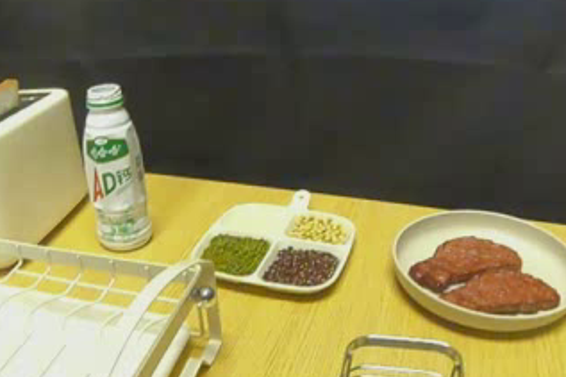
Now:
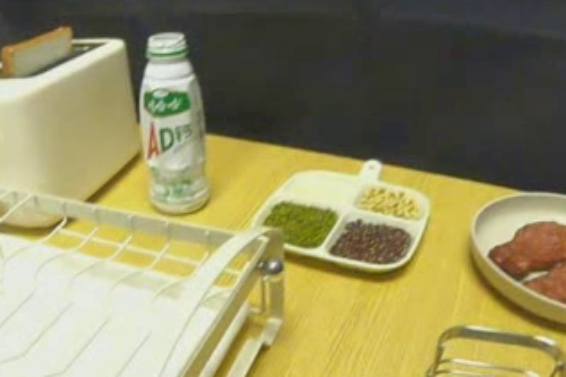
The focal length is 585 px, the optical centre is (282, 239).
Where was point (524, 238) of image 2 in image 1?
[443, 254]
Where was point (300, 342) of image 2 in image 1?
[238, 359]
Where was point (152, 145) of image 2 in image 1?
[97, 189]
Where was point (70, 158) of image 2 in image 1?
[22, 204]
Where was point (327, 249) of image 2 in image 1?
[260, 275]
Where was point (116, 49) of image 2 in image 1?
[60, 98]
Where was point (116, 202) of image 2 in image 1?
[67, 243]
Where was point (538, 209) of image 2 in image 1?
[457, 226]
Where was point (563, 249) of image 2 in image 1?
[480, 261]
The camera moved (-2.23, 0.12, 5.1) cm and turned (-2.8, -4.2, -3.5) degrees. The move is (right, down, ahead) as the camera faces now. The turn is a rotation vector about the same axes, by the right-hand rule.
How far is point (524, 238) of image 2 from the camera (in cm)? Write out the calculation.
Same point in image 1: (443, 254)
Lens distortion: too large to triangulate
Depth: about 53.0 cm
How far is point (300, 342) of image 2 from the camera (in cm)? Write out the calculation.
Same point in image 1: (238, 359)
Lens distortion: too large to triangulate
Depth: about 43.6 cm
